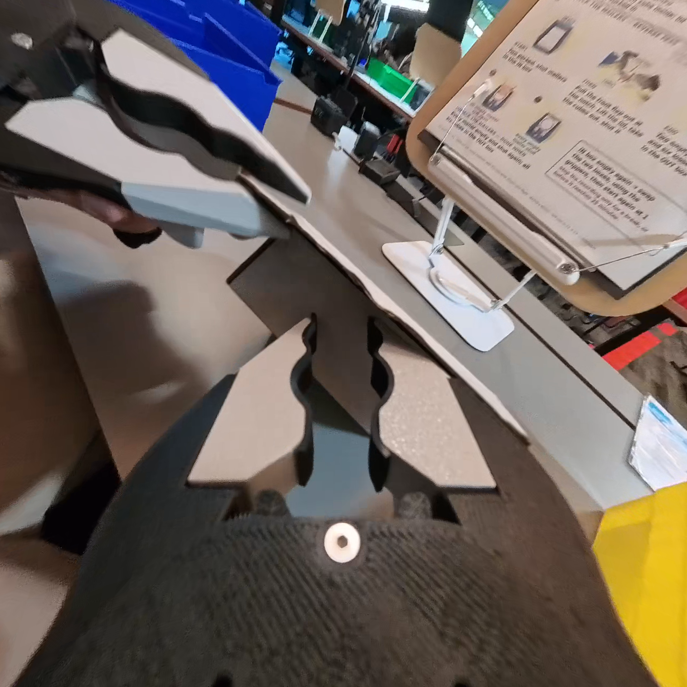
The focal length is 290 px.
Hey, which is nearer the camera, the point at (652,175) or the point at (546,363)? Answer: the point at (652,175)
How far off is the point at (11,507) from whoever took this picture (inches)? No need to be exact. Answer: 8 inches
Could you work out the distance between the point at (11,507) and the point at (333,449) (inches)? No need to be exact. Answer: 9 inches
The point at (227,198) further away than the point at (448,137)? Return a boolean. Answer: false
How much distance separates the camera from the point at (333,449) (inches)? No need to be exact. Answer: 8 inches
